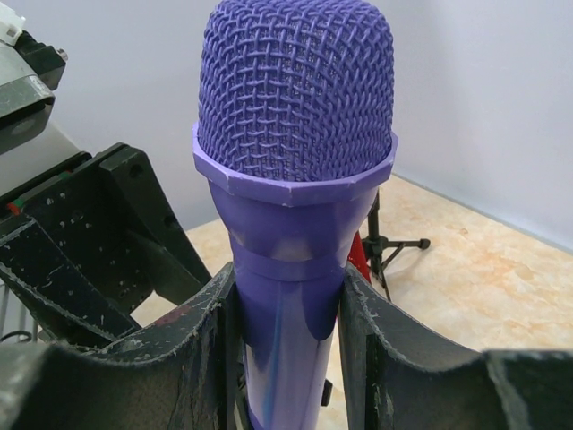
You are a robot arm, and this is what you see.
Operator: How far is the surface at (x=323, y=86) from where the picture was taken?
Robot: From where the picture was taken, the surface at (x=323, y=86) is about 7.4cm away.
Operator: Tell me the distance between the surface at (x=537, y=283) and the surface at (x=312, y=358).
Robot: A straight line from the surface at (x=537, y=283) to the surface at (x=312, y=358) would be 50.2cm long.
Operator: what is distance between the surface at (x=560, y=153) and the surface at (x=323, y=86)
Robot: In the real scene, the surface at (x=560, y=153) and the surface at (x=323, y=86) are separated by 60.3cm, point to point.
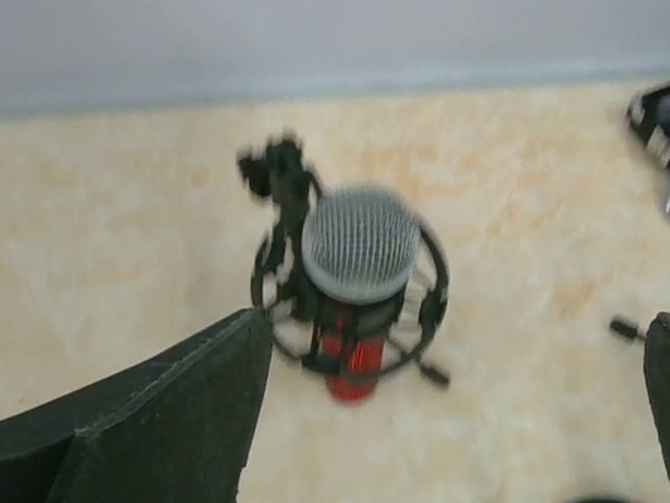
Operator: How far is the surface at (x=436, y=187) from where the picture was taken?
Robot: From where the picture was taken, the surface at (x=436, y=187) is about 58.0cm away.
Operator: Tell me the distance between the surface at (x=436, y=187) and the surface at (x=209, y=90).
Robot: A straight line from the surface at (x=436, y=187) to the surface at (x=209, y=90) would be 25.1cm long.
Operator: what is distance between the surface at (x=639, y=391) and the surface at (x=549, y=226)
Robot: In the real scene, the surface at (x=639, y=391) and the surface at (x=549, y=226) are separated by 16.3cm, point to point.
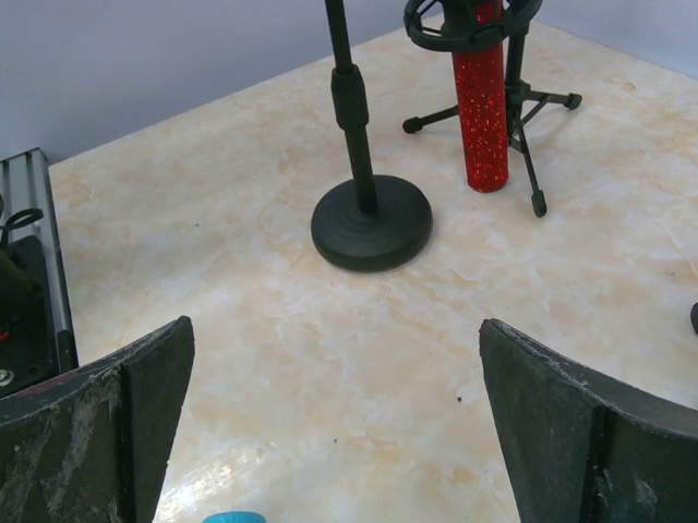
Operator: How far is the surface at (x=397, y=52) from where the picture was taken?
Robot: From where the picture was taken, the surface at (x=397, y=52) is about 68.7cm away.
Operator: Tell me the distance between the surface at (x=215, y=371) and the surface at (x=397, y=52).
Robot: A straight line from the surface at (x=215, y=371) to the surface at (x=397, y=52) would be 53.4cm long.
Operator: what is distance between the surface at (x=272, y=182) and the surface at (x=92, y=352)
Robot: In the real scene, the surface at (x=272, y=182) and the surface at (x=92, y=352) are separated by 24.3cm, point to point.
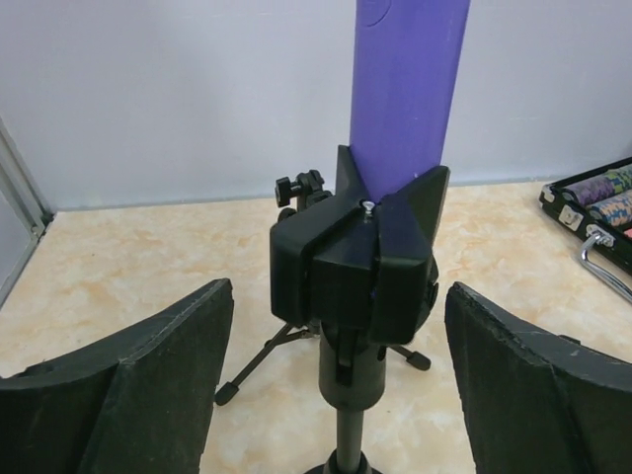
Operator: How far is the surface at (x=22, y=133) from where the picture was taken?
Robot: From where the picture was taken, the surface at (x=22, y=133) is about 56.1cm away.
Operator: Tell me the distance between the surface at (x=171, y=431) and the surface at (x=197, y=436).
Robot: A straight line from the surface at (x=171, y=431) to the surface at (x=197, y=436) would be 2.1cm long.
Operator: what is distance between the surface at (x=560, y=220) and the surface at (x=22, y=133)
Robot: In the real scene, the surface at (x=560, y=220) and the surface at (x=22, y=133) are separated by 71.4cm, point to point.
